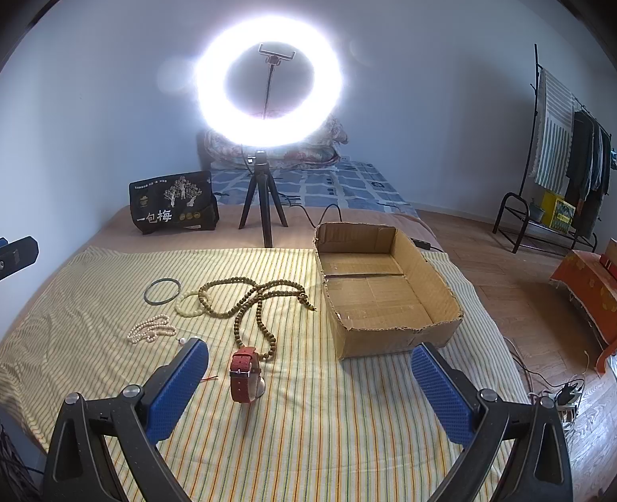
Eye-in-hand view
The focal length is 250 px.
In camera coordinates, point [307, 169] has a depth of 125 cm.
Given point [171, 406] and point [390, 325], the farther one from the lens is point [390, 325].
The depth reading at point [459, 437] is 5 cm.
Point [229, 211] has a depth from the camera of 67 cm.
